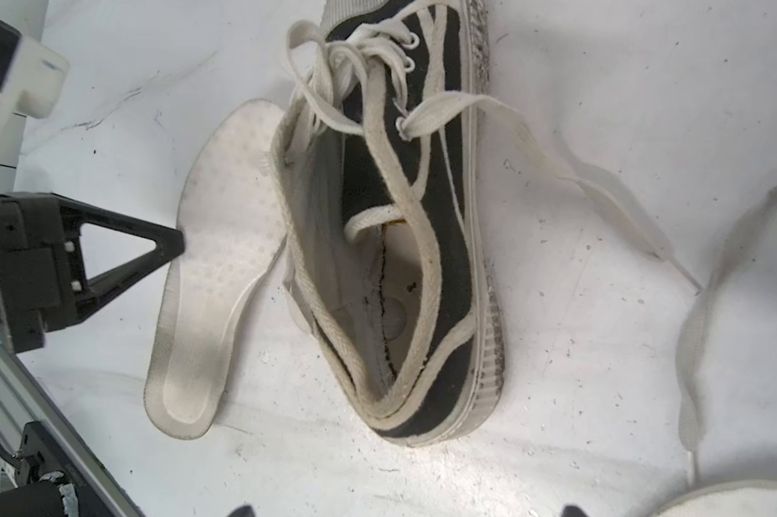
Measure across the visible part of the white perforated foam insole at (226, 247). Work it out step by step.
True size ≈ 23.6 cm
Edge pixels: (190, 438), (254, 100)
Size in the image = sqrt((254 - 190)^2 + (438 - 100)^2) = 344 px
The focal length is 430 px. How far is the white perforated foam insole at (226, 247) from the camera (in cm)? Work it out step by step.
Depth = focal length * true size / size in the image = 430 * 23.6 / 344 = 29.5 cm
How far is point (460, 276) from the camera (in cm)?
17.4
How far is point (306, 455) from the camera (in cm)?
27.6
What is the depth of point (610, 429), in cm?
19.4
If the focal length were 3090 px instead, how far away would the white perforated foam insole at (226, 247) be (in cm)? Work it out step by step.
Depth = focal length * true size / size in the image = 3090 * 23.6 / 344 = 212.0 cm
